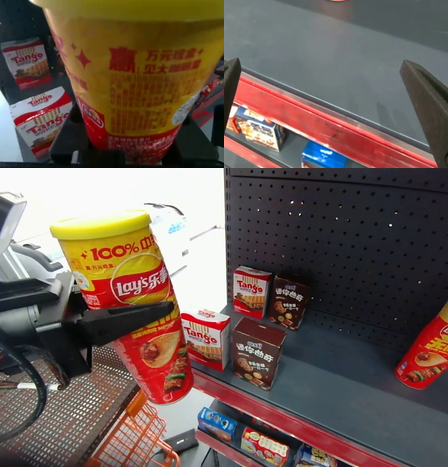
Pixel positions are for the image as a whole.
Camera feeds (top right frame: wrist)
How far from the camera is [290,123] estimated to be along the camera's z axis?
0.234 meters

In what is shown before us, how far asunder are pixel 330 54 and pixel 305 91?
61mm

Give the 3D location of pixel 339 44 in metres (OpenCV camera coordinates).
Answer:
(0.003, -0.051, 0.265)

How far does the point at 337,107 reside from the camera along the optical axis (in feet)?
0.705

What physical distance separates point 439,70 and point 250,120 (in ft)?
1.236

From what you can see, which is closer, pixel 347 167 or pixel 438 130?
pixel 438 130

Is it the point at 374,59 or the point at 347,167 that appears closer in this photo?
the point at 374,59

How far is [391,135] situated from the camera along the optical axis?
210 mm

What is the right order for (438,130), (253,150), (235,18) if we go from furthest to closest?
(253,150) → (235,18) → (438,130)

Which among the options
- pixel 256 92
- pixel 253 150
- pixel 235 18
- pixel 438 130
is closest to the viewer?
pixel 438 130

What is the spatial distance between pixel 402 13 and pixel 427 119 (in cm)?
25.2

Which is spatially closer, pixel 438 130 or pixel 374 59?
pixel 438 130

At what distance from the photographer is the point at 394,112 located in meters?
0.221

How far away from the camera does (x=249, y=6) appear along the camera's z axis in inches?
11.22

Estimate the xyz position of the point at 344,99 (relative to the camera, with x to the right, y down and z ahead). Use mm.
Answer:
(8, 16, 221)

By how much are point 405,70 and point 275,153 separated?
520 mm

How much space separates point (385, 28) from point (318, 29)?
0.093 metres

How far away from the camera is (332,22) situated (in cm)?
28.8

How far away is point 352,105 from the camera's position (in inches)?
8.61

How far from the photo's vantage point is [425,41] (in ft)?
0.944

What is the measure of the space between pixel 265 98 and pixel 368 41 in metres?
0.148

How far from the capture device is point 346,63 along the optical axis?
0.817 ft

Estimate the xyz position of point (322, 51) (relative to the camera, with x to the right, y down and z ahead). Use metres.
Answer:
(-0.018, -0.040, 0.254)
